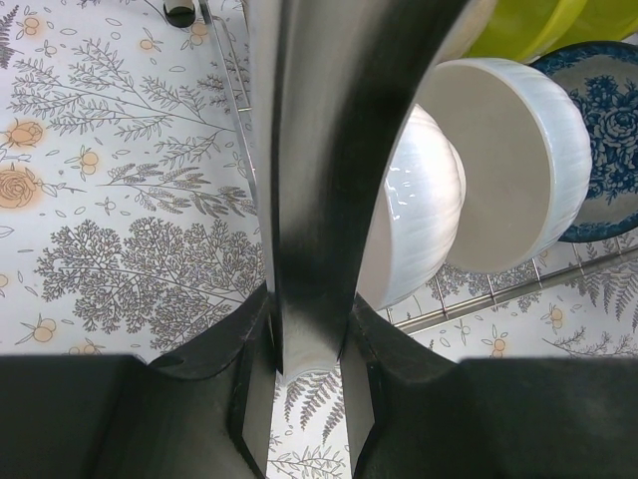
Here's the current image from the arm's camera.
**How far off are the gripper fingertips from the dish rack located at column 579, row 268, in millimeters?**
About 299 millimeters.

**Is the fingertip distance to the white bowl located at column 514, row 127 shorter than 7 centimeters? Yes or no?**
No.

